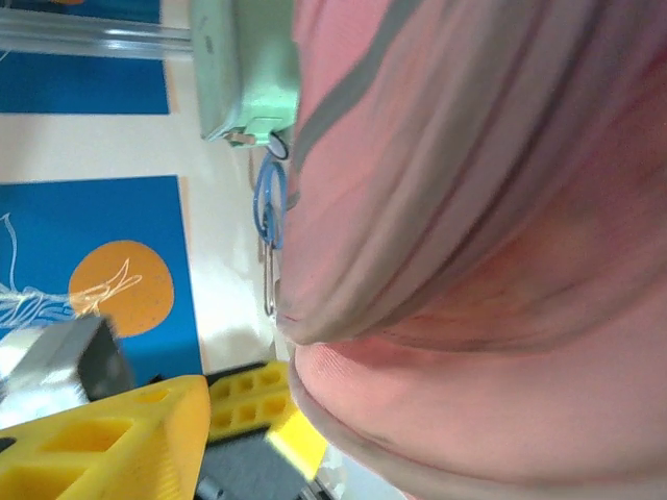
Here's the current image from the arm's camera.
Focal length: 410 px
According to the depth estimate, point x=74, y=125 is 665 mm from the camera.
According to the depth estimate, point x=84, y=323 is 166 mm from the camera.
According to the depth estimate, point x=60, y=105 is 657 mm from the camera.
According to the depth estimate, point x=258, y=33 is 426 mm from the camera.
